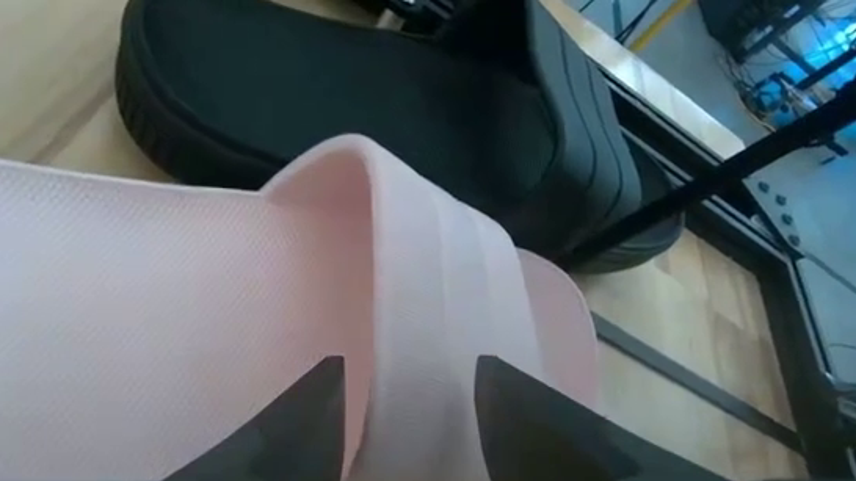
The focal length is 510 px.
### Robot, is the pink slide @ (x=107, y=311) under 7 centimeters from your finger tips?
No

